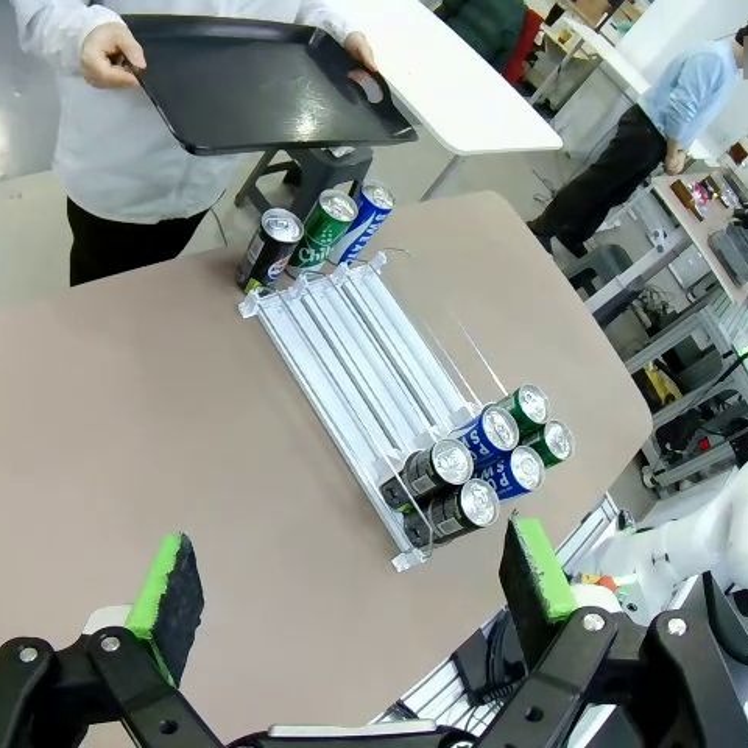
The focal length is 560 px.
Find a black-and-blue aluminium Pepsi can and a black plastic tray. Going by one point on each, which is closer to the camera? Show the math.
Black-and-blue aluminium Pepsi can: at (490, 435), depth ≈ 59.0 cm
Black plastic tray: at (237, 86), depth ≈ 65.0 cm
Comparison: 59.0 < 65.0
Closer: black-and-blue aluminium Pepsi can
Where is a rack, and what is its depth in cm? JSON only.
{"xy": [387, 390], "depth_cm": 73.4}
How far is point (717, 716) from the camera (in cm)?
6.1
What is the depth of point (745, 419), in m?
2.070
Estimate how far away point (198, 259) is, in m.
0.709
